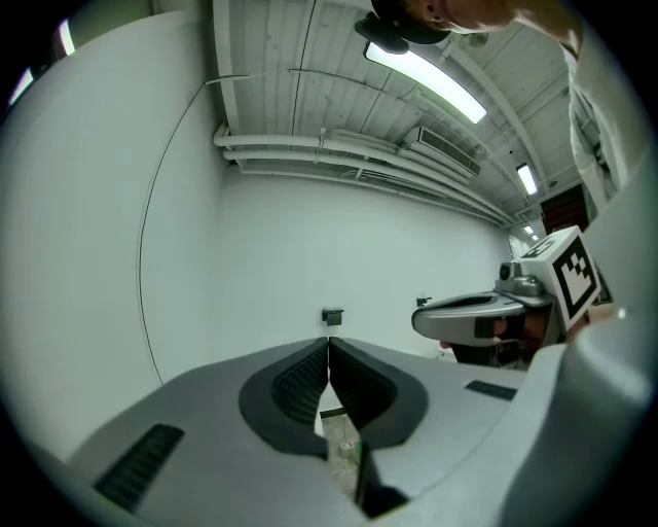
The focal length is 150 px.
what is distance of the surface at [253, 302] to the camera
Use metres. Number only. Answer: 1.27
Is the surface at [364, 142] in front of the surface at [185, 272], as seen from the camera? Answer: No
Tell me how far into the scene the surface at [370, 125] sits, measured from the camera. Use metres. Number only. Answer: 1.32
